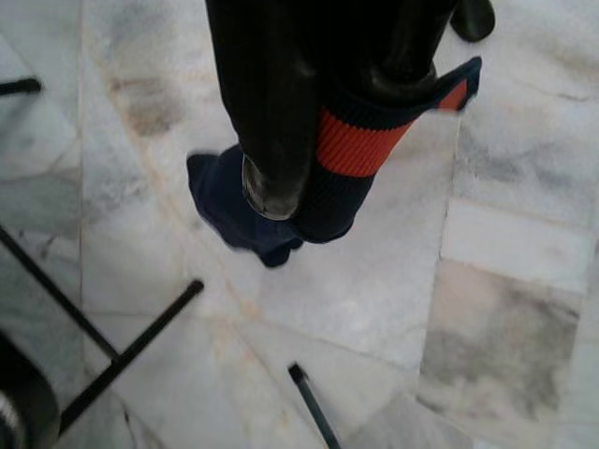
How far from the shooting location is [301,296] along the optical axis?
2.196ft

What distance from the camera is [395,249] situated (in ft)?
2.19

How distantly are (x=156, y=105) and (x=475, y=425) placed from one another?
0.83 m

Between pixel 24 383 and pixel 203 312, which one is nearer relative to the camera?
pixel 24 383

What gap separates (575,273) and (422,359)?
1.071 ft

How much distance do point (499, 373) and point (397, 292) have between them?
268 millimetres

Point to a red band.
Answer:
[351,151]

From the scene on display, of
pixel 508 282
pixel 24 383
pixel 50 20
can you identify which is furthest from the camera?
pixel 508 282

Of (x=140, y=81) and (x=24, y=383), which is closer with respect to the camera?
(x=24, y=383)

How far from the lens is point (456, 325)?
69.5 centimetres

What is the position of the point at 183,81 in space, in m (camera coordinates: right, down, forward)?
(-0.184, -0.241, 0.610)

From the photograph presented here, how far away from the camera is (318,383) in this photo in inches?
27.36

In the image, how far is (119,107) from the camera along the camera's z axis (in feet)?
1.99

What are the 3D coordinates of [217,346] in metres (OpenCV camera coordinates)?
(-0.143, 0.210, 0.674)

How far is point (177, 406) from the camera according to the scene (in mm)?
688

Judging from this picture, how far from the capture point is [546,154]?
2.155 ft

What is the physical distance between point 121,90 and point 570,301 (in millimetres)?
882

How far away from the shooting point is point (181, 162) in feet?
2.05
